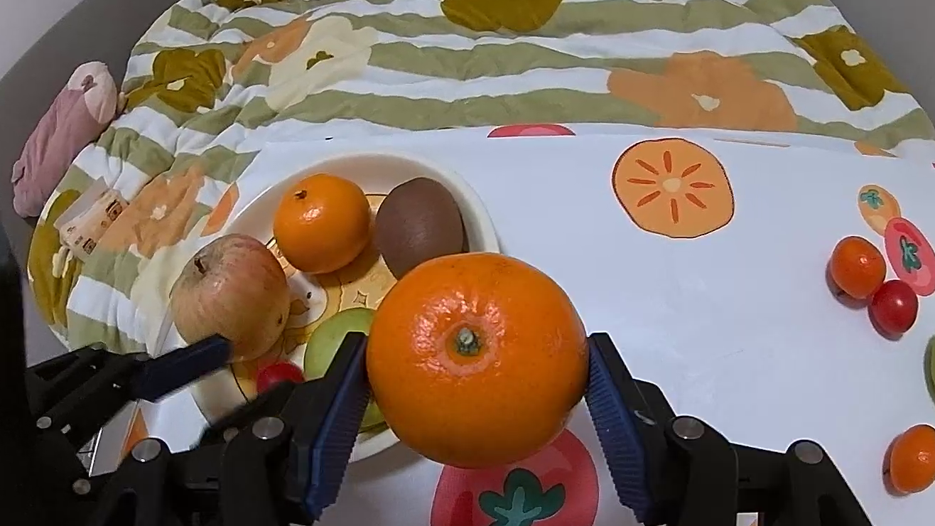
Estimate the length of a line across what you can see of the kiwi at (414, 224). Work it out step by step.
True span ≈ 5.0 cm
Endpoints: (374, 242), (458, 206)
Apparent span = sqrt((458 - 374)^2 + (242 - 206)^2) = 91 px
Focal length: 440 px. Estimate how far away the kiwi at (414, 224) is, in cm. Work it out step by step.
Depth = focal length * true span / apparent span = 440 * 5.0 / 91 = 24.2 cm
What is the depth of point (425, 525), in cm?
17.1
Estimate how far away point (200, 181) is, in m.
0.682
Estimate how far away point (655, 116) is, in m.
0.536
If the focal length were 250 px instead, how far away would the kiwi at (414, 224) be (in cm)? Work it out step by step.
Depth = focal length * true span / apparent span = 250 * 5.0 / 91 = 13.7 cm
